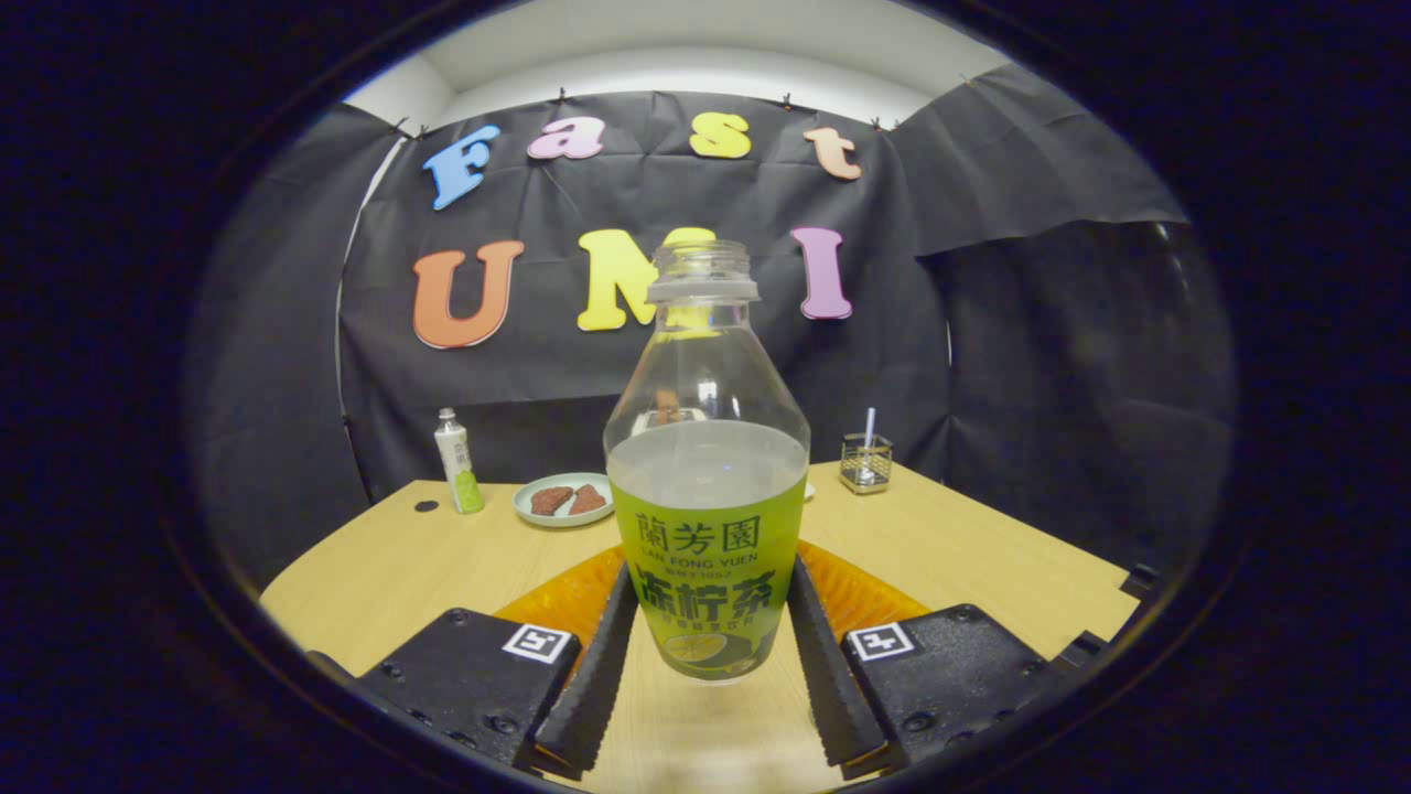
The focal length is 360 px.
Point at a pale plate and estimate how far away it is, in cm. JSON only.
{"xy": [580, 478], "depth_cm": 64.9}
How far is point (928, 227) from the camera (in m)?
0.812
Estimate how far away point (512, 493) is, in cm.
61.7
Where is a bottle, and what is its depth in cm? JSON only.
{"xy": [708, 426], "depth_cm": 8.9}
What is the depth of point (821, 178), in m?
0.800
